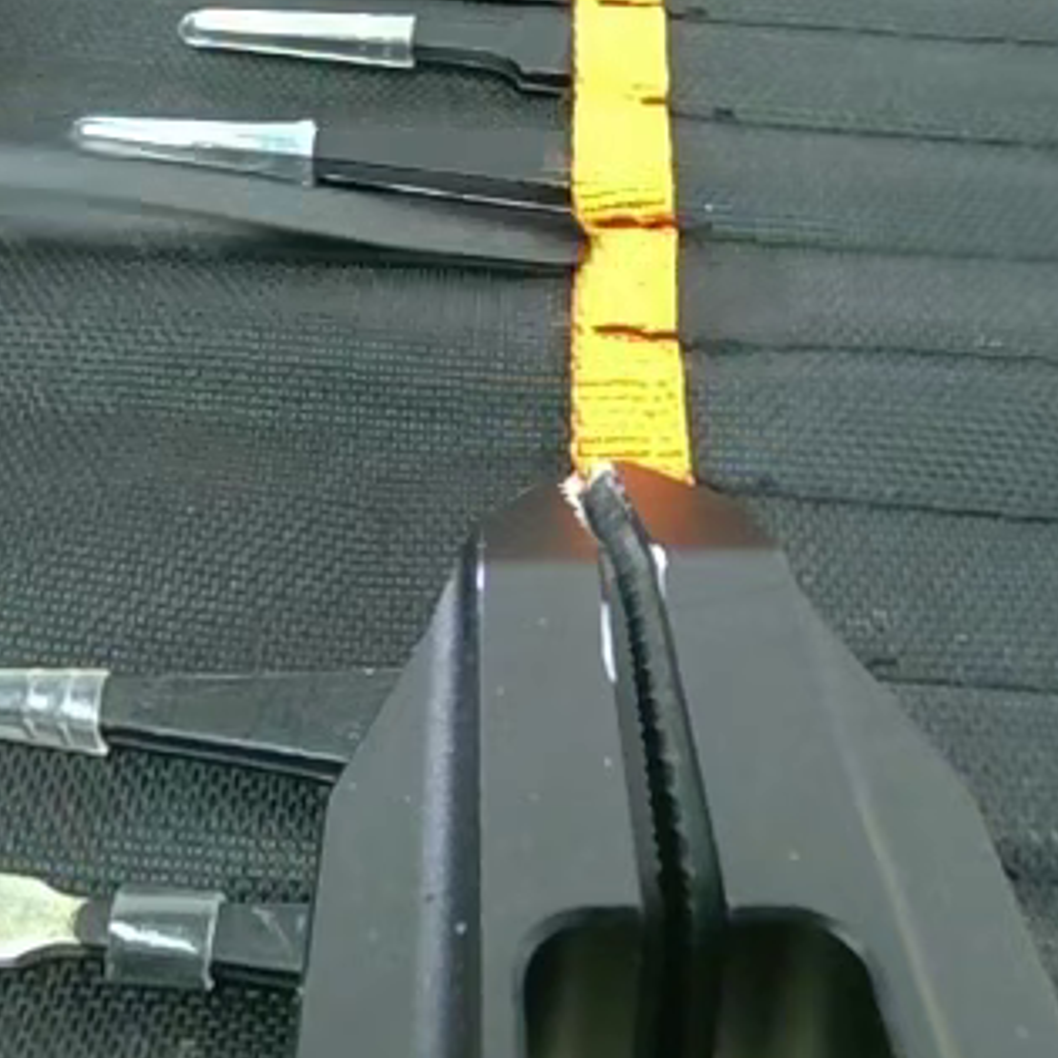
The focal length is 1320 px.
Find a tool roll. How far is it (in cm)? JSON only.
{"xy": [915, 293], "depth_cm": 12.9}
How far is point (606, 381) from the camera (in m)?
0.123
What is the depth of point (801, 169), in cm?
13.9
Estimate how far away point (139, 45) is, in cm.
15.0
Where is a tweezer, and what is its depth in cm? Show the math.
Position in the image: (518, 45)
Edge pixels: (182, 38), (568, 53)
Apparent size = sqrt((568 - 182)**2 + (53 - 38)**2) = 386 px
True size ~ 4.4 cm
Distance from the camera = focal length * true size / apparent size = 1320 * 4.4 / 386 = 15.0 cm
